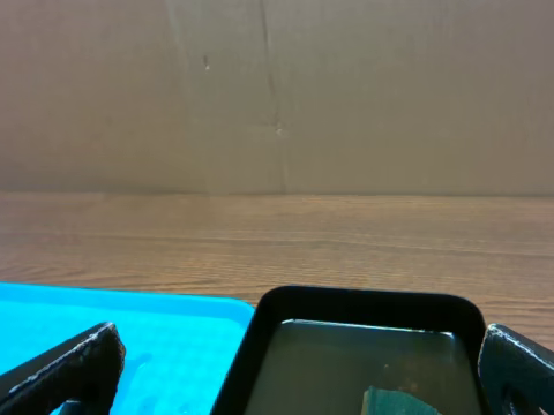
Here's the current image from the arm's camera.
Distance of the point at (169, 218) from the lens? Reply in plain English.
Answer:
0.629 m or so.
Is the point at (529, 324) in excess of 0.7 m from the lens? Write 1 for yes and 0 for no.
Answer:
0
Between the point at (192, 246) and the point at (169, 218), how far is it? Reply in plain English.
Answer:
Just about 0.114 m.
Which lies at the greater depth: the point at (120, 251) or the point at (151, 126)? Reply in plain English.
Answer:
The point at (151, 126) sits farther back.
